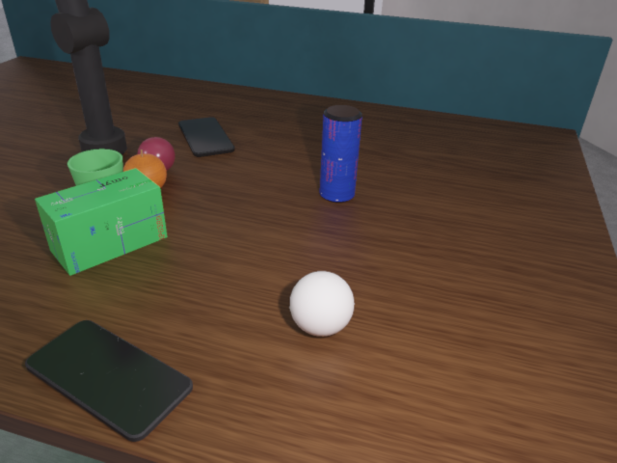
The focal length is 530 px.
> Does the point at (124, 368) fall at a range of less than 370 mm from the camera?
No.
> What is the depth value of the can near (339, 152)? A rough figure will do.
About 732 mm.
> Which object has the greater depth, the phone near (205, 137) or the point at (51, 230)?
That would be the phone near (205, 137).
> how far away is the box near (102, 219) from the camera in this shot
A rough figure will do.
Looks like 619 mm.
> Distance of the can near (339, 152) relative to the point at (373, 409)? A rough figure will do.
roughly 369 mm
